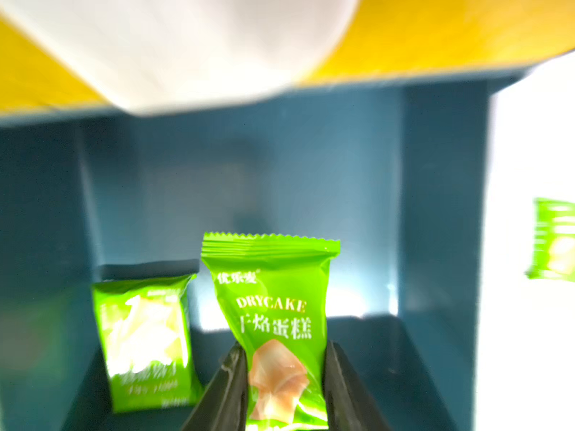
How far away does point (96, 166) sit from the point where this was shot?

131 mm

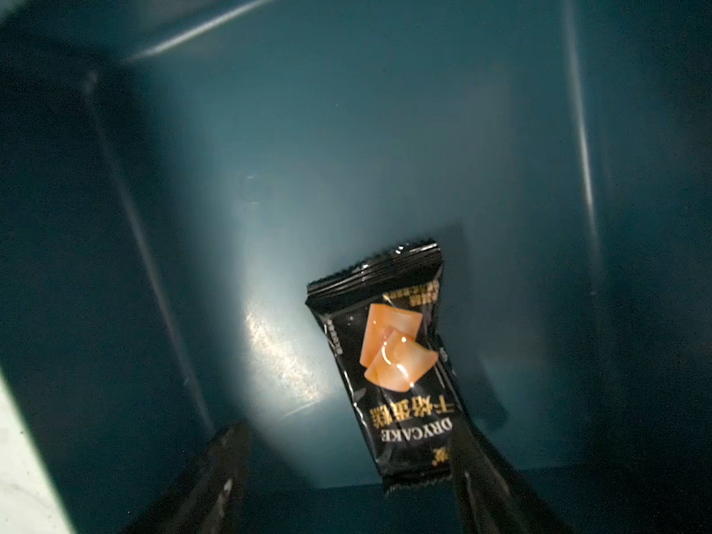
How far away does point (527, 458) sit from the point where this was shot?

127 mm

